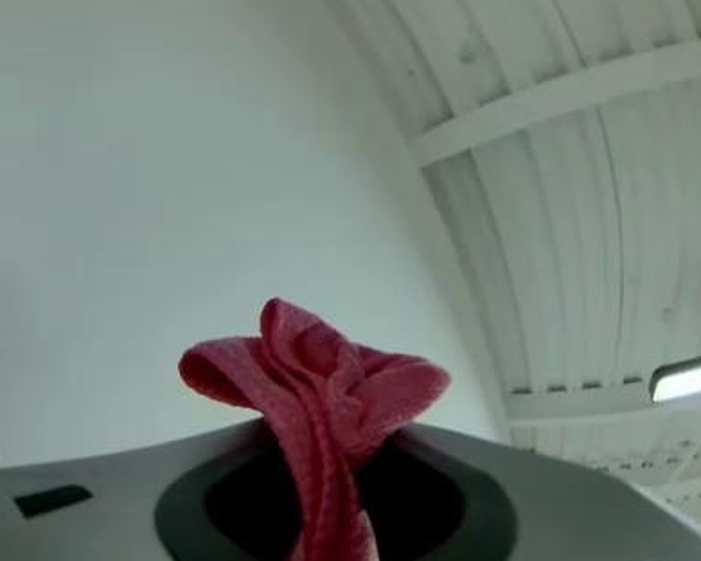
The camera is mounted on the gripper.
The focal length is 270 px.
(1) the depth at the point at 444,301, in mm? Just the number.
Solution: 882
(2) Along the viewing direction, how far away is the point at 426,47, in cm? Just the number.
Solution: 81.6
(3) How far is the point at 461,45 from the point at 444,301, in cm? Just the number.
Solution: 93.0
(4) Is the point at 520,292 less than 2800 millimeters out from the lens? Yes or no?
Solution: Yes
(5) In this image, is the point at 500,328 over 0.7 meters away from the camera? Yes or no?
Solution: Yes
